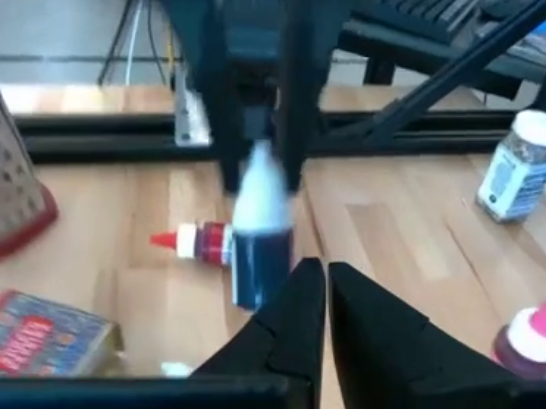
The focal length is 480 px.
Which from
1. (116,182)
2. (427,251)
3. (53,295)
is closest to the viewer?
(53,295)

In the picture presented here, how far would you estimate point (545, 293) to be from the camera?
409 millimetres

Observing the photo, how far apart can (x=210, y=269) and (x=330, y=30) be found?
0.30 meters

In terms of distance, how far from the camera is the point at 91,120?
1.732 feet

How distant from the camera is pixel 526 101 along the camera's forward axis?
26.28 inches

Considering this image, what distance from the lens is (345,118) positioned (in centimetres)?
57.3

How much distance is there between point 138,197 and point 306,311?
414 millimetres

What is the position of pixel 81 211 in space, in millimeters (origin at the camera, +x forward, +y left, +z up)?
(448, 179, -7)

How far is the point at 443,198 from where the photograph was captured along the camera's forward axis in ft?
1.64

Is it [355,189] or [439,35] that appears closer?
[355,189]

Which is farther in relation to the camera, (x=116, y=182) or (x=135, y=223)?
(x=116, y=182)

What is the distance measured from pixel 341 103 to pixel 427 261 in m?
0.28

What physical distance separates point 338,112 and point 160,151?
223 mm

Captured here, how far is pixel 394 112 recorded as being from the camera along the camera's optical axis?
1.712 feet

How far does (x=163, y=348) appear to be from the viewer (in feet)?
1.13

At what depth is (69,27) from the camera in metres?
2.84

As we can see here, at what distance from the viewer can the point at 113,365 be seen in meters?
0.33

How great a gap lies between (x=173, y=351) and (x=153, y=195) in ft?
0.58

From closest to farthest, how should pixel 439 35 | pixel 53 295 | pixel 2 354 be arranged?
pixel 2 354, pixel 53 295, pixel 439 35

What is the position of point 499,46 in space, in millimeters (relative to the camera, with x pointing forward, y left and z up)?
(487, -238, 166)

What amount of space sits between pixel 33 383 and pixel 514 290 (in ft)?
1.45

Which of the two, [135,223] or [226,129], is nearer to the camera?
[226,129]

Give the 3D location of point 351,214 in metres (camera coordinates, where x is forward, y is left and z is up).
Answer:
(0.472, -0.078, -0.010)
